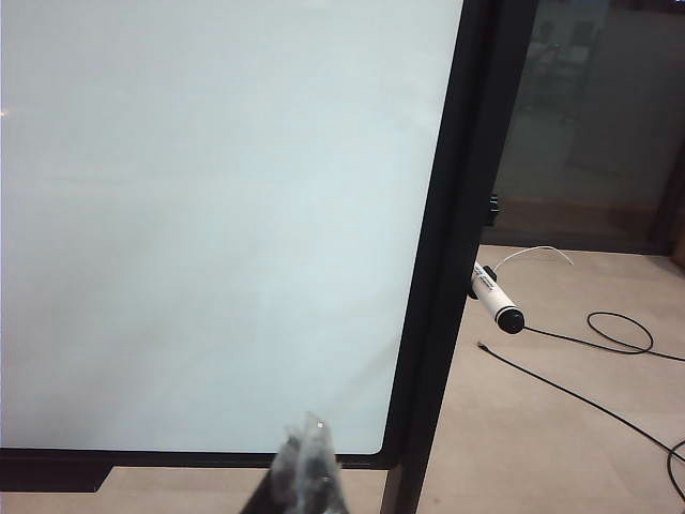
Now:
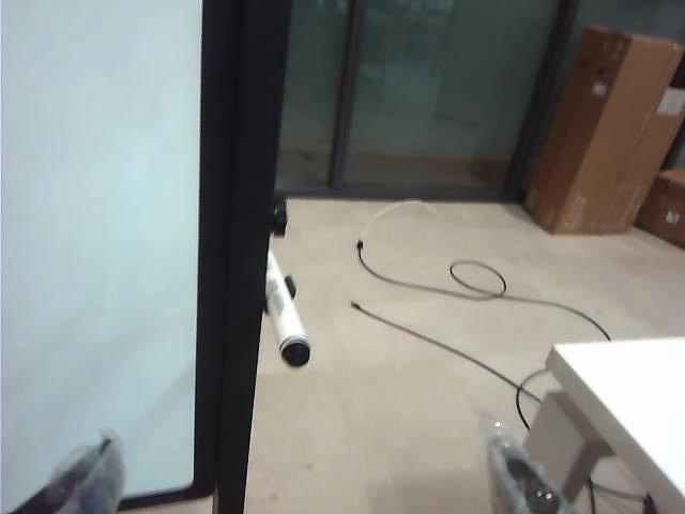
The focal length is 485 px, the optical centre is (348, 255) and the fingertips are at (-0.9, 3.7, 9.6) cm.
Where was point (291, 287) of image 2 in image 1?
[492, 274]
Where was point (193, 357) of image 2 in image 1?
[399, 330]
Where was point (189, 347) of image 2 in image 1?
[396, 321]
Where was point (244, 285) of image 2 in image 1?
[457, 267]
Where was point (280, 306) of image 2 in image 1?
[490, 285]
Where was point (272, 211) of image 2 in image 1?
[489, 202]
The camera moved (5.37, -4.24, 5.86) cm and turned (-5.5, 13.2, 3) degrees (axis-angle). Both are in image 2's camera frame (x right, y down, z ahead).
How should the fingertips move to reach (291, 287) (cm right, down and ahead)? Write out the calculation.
Match in image 1: (492, 274)
Lens distortion: small
Corrected for the turn = (492, 274) rotated by (5.5, -13.2, -3) degrees = (376, 223)
Parallax in x = 376 - 291 = 85 px
Pixels from centre = 376 - 348 = 28 px
Depth = (focal length * move right - pixels from centre * move ahead) / parallax = (485 * 5.37 - 28 * 5.86) / 85 = (2604.45 - 164.08) / 85 = 2440.37 / 85 = 28.7 cm
Right of the camera = (x - centre x) * depth / focal length = (291 - 348) * 28.7 / 485 = -3.4 cm
Down from the camera = (y - centre y) * depth / focal length = (287 - 255) * 28.7 / 485 = 1.9 cm
From the fingertips = (right, down, depth) - fingertips = (-3.4, 1.9, 28.7) - (-0.9, 3.7, 9.6) = (-2.5, -1.8, 19.1) cm
Between the fingers? no
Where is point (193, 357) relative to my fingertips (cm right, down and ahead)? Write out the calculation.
Match in image 1: (399, 330)
Lens distortion: small
Corrected for the turn = (399, 330) rotated by (5.5, -13.2, -3) degrees = (289, 283)
Parallax in x = 289 - 193 = 96 px
Pixels from centre = 289 - 348 = -59 px
Depth = (focal length * move right - pixels from centre * move ahead) / parallax = (485 * 5.37 - (-59) * 5.86) / 96 = (2604.45 - (-345.74)) / 96 = 2950.19 / 96 = 30.7 cm
Right of the camera = (x - centre x) * depth / focal length = (193 - 348) * 30.7 / 485 = -9.8 cm
Down from the camera = (y - centre y) * depth / focal length = (357 - 255) * 30.7 / 485 = 6.5 cm
From the fingertips = (right, down, depth) - fingertips = (-9.8, 6.5, 30.7) - (-0.9, 3.7, 9.6) = (-8.9, 2.8, 21.1) cm
Between the fingers? no
